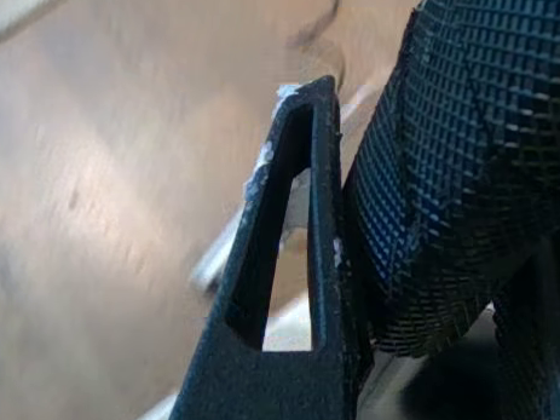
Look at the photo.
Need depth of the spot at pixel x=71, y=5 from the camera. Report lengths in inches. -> About 66.7 in.
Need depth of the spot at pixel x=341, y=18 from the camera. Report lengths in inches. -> About 60.1 in.
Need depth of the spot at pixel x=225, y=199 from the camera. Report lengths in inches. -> About 56.7 in.
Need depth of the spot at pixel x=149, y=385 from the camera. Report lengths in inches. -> About 53.5 in.
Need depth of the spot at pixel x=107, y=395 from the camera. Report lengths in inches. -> About 54.0 in.
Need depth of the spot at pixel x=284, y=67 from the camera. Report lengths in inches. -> About 59.5 in.
